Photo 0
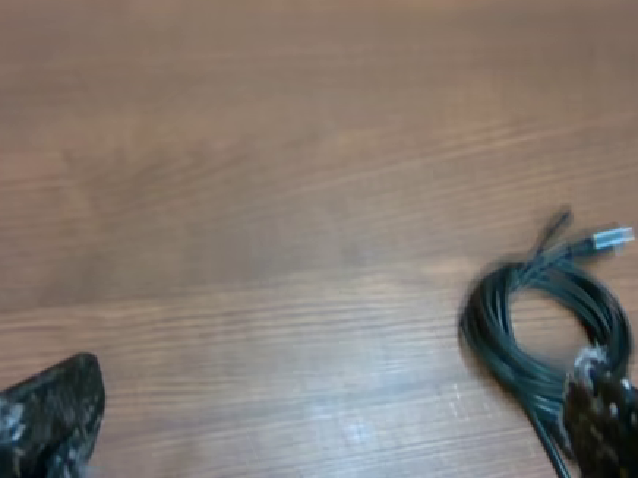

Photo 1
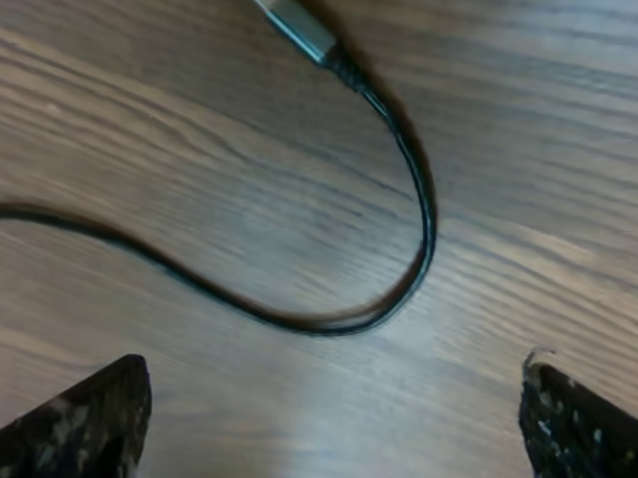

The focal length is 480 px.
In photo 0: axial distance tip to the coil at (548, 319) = 7.0 in
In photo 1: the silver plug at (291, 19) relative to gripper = 0.5 in to the left, 2.5 in up, 3.1 in forward
